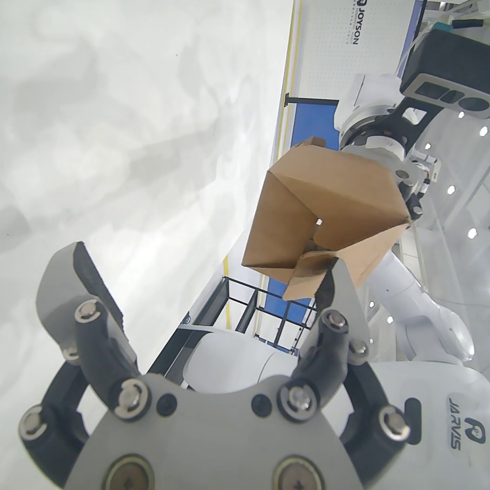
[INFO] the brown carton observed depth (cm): 12
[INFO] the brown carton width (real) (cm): 9
